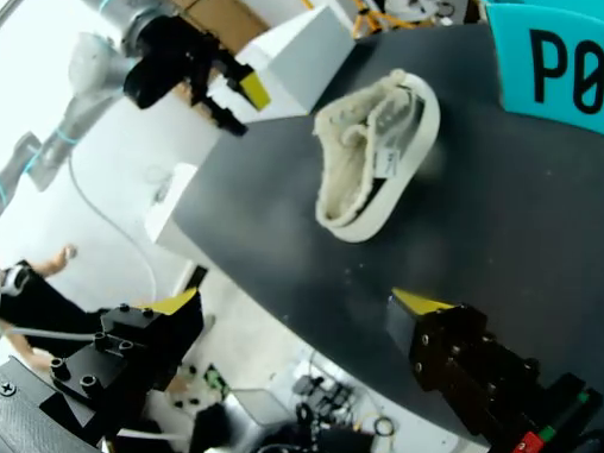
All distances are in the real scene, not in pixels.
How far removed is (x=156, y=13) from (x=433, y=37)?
523mm

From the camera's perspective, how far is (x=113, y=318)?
0.204ft

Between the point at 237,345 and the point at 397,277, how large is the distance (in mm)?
1366

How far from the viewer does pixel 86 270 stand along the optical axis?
1203 mm

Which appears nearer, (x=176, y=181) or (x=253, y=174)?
(x=253, y=174)

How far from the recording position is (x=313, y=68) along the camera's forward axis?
1.550ft

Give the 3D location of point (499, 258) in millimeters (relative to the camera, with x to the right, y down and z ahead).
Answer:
(192, 36, 187)

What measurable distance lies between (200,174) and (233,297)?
1.048 meters

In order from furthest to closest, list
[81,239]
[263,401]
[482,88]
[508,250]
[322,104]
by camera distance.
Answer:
[81,239] → [263,401] → [322,104] → [482,88] → [508,250]

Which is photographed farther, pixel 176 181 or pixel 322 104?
pixel 176 181

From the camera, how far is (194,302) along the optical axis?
0.101m

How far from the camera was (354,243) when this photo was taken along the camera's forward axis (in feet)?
0.986

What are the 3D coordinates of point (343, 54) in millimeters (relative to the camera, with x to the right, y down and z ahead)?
(107, -428, 518)

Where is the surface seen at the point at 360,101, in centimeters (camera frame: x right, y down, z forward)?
(7.4, -15.3, 27.9)

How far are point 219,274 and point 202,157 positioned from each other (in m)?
0.831

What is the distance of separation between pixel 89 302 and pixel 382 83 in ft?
6.544

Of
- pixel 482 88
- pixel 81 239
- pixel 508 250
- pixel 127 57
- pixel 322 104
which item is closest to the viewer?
pixel 508 250

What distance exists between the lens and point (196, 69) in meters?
0.228

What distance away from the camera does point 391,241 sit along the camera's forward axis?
10.66 inches

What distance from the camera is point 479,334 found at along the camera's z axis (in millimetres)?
65

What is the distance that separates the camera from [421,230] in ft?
0.834

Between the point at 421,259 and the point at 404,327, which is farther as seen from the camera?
the point at 421,259

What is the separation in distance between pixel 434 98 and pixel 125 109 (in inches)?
61.32
